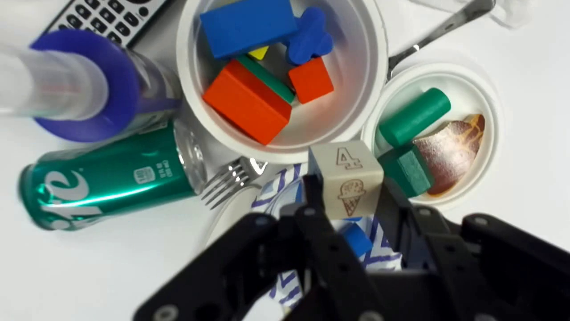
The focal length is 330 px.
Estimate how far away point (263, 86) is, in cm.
24.8
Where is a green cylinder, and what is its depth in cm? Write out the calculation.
Location: (418, 115)
Edge pixels: (385, 139), (446, 96)
Span in pixels = √((446 − 385)² + (139 − 96)²) = 75 px
Actual span ≈ 6.5 cm
Distance = focal length × actual span / span in pixels = 330 × 6.5 / 75 = 28.6 cm
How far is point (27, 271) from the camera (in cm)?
29.7
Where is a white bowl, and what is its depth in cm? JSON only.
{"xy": [327, 119], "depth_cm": 27.3}
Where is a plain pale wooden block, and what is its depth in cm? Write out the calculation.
Location: (343, 163)
Edge pixels: (342, 142), (351, 216)
Span in pixels = √((351 − 342)² + (216 − 142)²) = 75 px
Actual span ≈ 3.9 cm
Distance = focal length × actual span / span in pixels = 330 × 3.9 / 75 = 17.2 cm
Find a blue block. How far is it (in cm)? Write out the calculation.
Location: (309, 43)
Edge pixels: (283, 43), (325, 29)
Span in pixels = √((325 − 283)² + (43 − 29)²) = 44 px
Actual span ≈ 3.3 cm
Distance = focal length × actual span / span in pixels = 330 × 3.3 / 44 = 24.8 cm
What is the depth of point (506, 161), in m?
0.356
